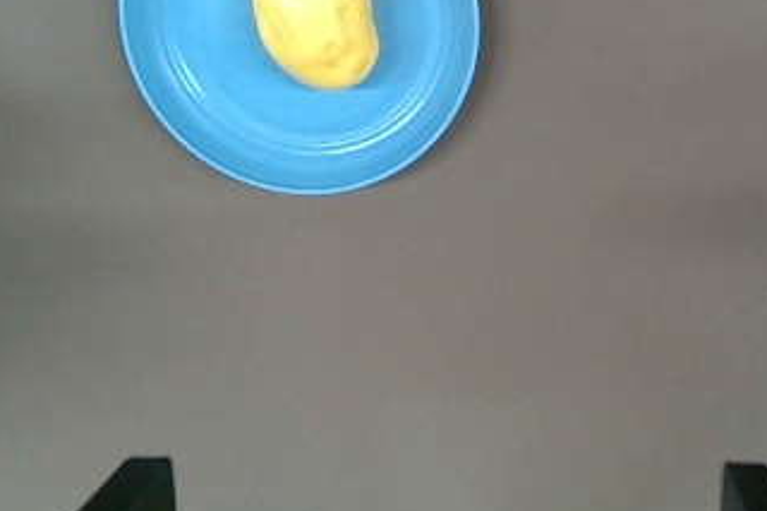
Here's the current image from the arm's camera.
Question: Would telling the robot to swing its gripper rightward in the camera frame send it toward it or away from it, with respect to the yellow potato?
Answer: away from it

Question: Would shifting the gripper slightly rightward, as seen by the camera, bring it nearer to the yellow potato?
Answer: no

